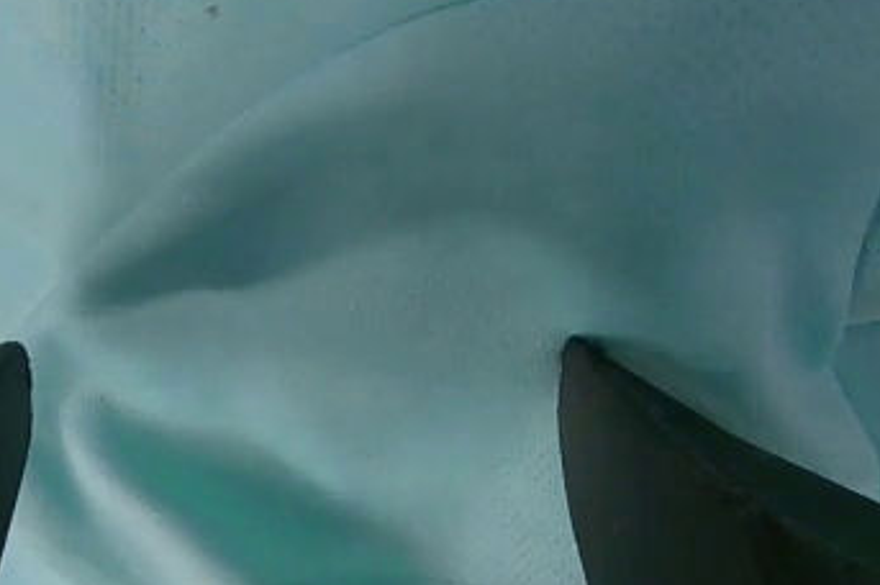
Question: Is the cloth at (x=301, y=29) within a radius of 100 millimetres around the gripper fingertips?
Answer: yes

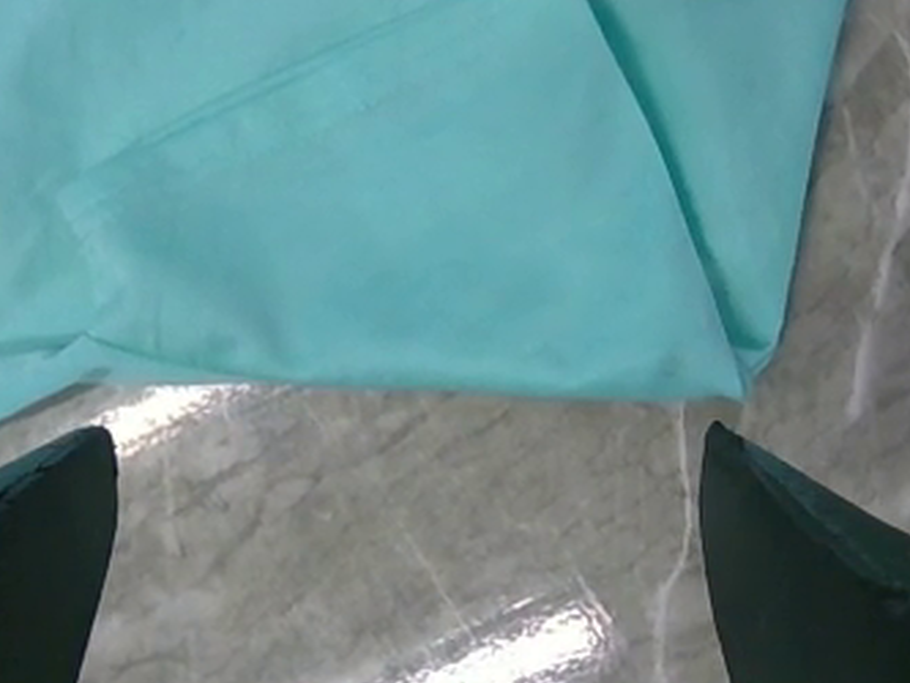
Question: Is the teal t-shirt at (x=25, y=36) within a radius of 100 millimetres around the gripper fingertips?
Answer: no

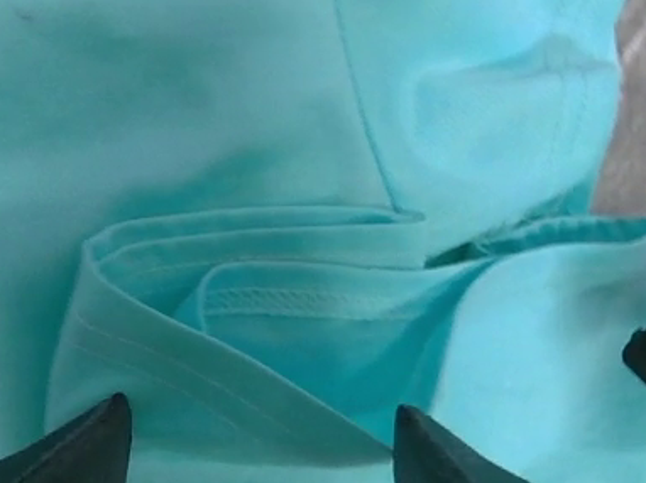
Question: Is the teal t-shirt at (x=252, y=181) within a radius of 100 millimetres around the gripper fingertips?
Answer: yes

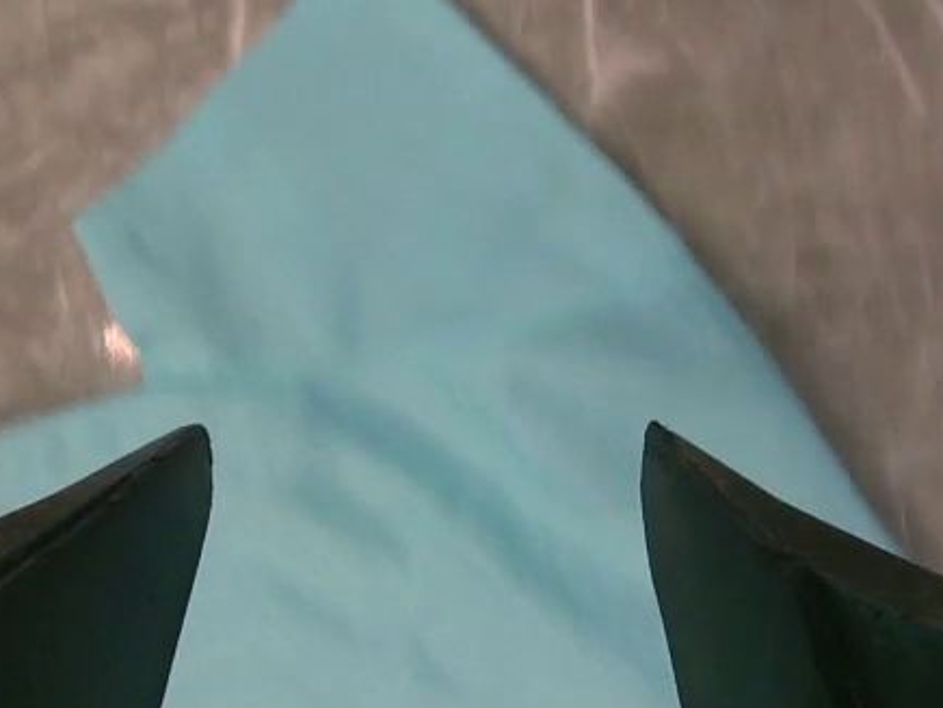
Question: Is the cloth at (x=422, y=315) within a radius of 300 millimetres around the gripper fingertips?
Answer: yes

